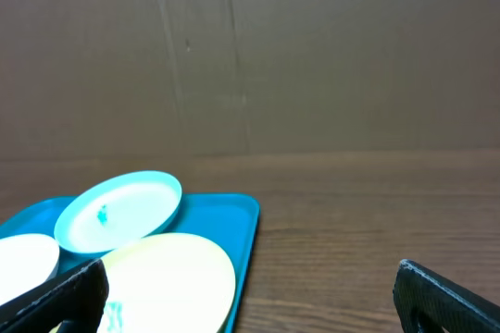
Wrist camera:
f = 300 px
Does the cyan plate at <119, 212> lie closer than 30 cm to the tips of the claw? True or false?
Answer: False
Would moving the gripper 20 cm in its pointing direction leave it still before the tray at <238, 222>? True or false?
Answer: True
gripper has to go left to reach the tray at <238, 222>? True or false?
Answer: True
